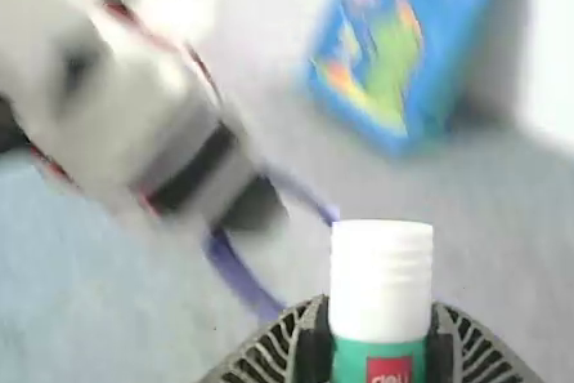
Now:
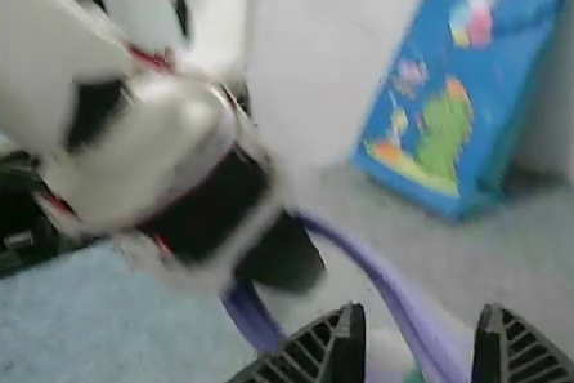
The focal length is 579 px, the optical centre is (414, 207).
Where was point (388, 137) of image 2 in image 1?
[337, 59]
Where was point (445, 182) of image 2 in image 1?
[392, 115]
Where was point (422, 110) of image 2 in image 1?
[373, 33]
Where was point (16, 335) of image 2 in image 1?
out of view
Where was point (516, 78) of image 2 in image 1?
[466, 12]
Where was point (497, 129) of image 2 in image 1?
[444, 63]
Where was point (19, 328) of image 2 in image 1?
out of view
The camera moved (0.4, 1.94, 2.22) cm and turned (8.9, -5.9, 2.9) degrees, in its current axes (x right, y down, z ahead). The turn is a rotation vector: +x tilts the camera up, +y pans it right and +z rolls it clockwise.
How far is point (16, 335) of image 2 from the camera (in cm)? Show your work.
Match in image 1: out of view, so can't triangulate
Estimated depth ~ 45.6 cm
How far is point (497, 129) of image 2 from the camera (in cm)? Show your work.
Match in image 1: (444, 63)
Lens distortion: small
Corrected for the turn = (444, 63) rotated by (-8.9, 5.9, -2.9) degrees = (498, 152)
Shift in y = 152 - 129 = 23 px
Pixels from centre = 152 - 207 = -55 px
Depth = (focal length * move down - pixels from centre * move ahead) / shift = (579 * 1.94 - (-55) * 2.22) / 23 = (1123.26 - (-122.1)) / 23 = 1245.36 / 23 = 54.1 cm
